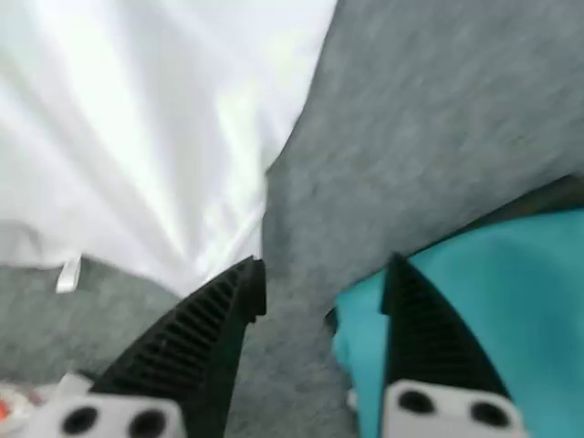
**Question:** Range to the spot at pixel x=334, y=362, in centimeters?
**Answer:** ~26.6 centimeters

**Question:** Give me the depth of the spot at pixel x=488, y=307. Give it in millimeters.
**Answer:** ~210 millimeters

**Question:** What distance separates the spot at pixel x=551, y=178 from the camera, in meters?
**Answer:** ~0.213 meters

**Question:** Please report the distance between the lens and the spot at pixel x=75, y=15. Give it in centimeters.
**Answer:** ~18.1 centimeters

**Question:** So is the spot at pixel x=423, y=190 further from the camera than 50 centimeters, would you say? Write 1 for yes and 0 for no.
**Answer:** 0

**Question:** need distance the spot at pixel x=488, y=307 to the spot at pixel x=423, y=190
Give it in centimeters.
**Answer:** ~6.7 centimeters

